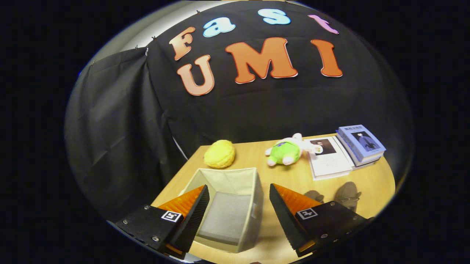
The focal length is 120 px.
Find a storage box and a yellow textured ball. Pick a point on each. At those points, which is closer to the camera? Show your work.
Storage box: pixel (239, 212), depth ≈ 32.4 cm
Yellow textured ball: pixel (219, 155), depth ≈ 54.1 cm
Depths: 32.4 < 54.1
Closer to the camera: storage box
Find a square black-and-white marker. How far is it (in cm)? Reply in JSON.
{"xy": [172, 216], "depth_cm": 6.4}
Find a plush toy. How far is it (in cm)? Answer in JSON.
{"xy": [284, 153], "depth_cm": 41.7}
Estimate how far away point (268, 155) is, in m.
0.58
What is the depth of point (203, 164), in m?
0.65
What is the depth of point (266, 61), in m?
0.53
